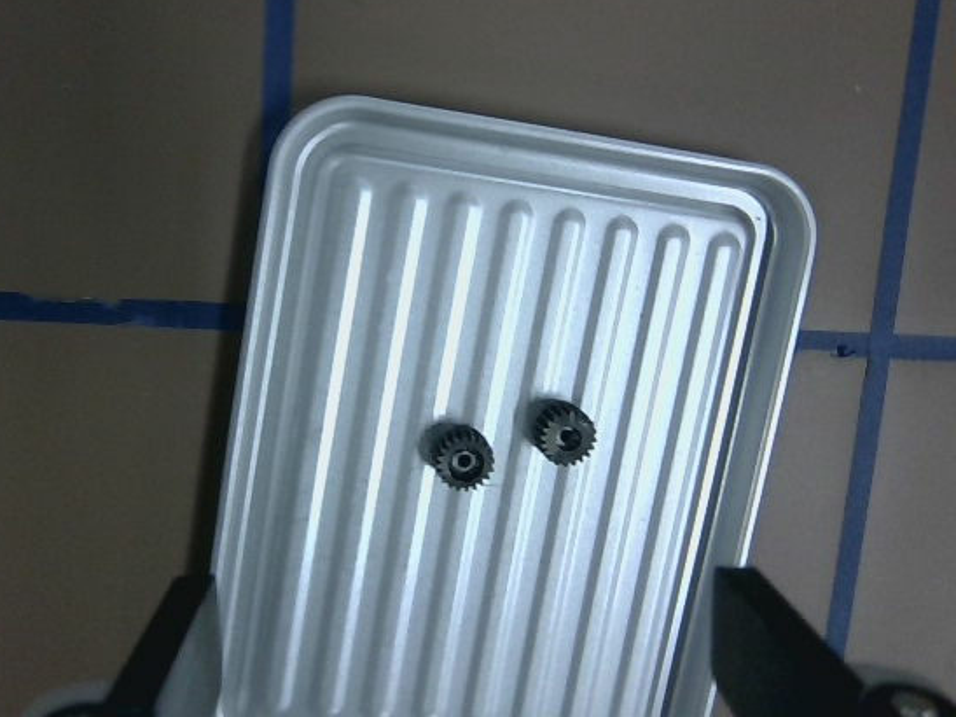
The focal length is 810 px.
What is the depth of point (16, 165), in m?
0.28
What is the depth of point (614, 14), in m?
0.29
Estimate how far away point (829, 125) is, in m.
0.30
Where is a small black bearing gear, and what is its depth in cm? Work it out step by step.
Location: (561, 427)
Edges: (564, 401), (564, 464)
Apparent size = 464 - 401 = 63 px
Physical size ~ 2.3 cm
Depth = focal length * physical size / apparent size = 810 * 2.3 / 63 = 29.6 cm
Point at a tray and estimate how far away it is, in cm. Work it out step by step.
Location: (464, 270)
Edges: (237, 398), (763, 474)
Apparent size = sqrt((763 - 237)**2 + (474 - 398)**2) = 531 px
Physical size ~ 19.9 cm
Depth = focal length * physical size / apparent size = 810 * 19.9 / 531 = 30.4 cm
